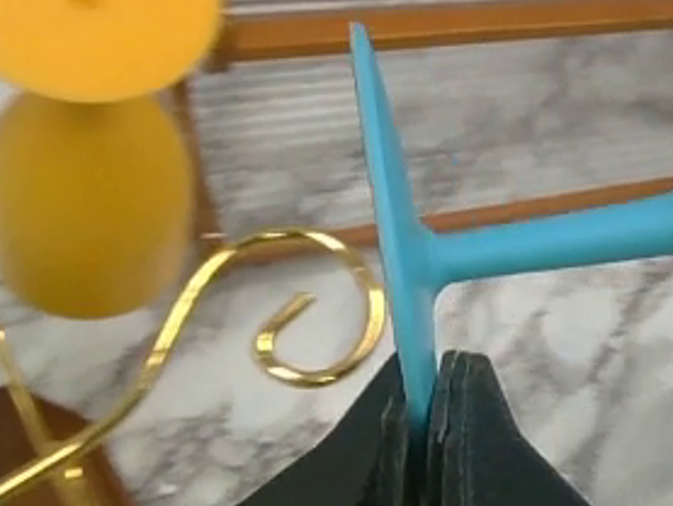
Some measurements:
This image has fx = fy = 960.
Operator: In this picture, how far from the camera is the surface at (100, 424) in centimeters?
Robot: The camera is 42.5 centimeters from the surface at (100, 424).
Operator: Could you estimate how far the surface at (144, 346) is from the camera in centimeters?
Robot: Looks like 53.1 centimeters.
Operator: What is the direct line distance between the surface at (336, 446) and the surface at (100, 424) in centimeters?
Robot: Roughly 34.0 centimeters in a straight line.
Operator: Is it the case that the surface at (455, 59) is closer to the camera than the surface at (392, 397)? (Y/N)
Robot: N
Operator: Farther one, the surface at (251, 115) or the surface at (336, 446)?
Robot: The surface at (251, 115) sits farther back.
